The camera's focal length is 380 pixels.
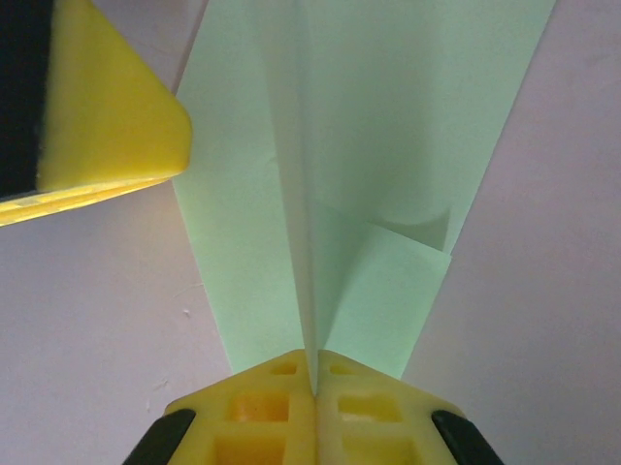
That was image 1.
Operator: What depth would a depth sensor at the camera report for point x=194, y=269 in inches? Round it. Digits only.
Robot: 5
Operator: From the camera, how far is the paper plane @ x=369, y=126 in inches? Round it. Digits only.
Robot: 4
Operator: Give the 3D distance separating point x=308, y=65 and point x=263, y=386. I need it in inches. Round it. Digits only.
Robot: 3
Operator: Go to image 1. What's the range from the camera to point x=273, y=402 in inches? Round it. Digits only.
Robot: 3
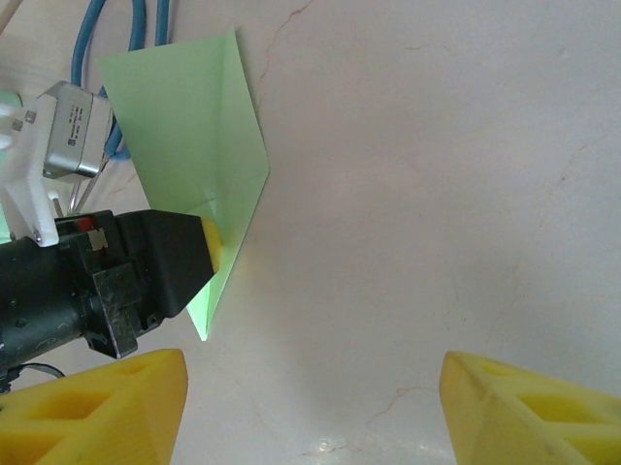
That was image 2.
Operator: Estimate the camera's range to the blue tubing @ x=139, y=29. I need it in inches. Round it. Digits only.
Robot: 12
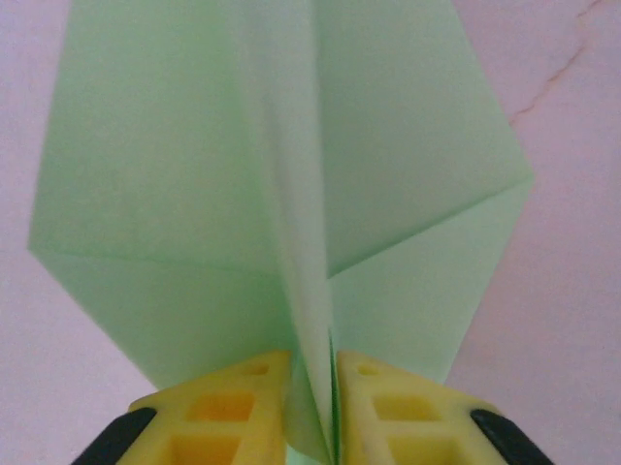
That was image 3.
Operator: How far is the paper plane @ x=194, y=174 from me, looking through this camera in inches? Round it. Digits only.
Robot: 4
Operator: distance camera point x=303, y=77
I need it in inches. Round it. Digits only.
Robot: 4
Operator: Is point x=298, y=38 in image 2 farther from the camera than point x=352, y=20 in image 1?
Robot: yep
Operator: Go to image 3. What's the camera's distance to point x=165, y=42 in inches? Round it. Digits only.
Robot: 4
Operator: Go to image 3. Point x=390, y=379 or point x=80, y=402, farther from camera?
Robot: point x=80, y=402
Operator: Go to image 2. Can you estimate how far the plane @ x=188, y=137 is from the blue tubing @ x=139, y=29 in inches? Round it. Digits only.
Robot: 5
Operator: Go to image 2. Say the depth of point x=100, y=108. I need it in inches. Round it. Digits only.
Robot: 8
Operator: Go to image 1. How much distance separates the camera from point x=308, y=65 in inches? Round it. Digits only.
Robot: 4
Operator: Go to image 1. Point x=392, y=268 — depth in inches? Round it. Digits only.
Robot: 4
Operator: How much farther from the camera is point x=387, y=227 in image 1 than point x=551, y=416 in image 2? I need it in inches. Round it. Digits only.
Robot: 1
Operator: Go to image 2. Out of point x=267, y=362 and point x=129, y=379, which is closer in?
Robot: point x=129, y=379
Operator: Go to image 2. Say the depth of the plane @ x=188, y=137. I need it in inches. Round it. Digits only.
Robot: 10
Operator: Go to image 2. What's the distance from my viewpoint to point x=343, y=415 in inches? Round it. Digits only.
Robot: 8
